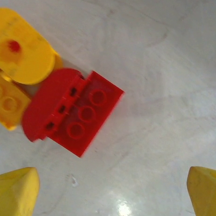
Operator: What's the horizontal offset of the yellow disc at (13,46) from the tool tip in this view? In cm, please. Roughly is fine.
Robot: 7 cm to the left
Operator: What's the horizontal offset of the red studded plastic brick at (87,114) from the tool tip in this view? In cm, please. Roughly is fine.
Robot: 2 cm to the left
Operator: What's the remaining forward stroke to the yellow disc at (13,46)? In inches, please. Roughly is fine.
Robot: 3 in
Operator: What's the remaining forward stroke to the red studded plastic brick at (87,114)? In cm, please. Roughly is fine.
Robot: 6 cm
